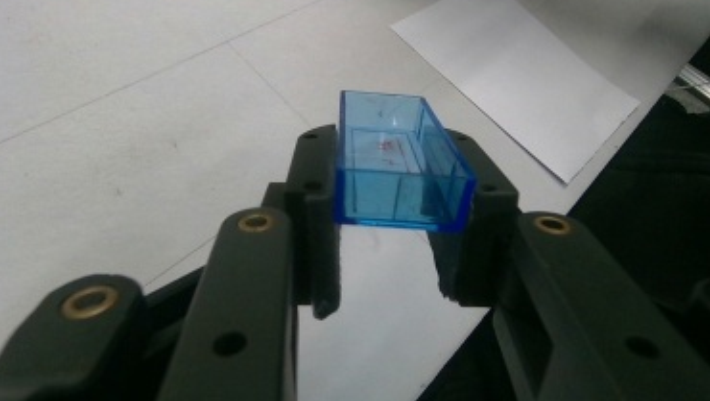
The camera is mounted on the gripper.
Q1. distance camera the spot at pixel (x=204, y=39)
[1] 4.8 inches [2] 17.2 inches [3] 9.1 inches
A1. [3]

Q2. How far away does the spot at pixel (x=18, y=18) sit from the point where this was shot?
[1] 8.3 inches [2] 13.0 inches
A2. [1]

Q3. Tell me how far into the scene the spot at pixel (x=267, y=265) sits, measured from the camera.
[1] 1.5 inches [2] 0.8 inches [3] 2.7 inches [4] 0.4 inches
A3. [3]

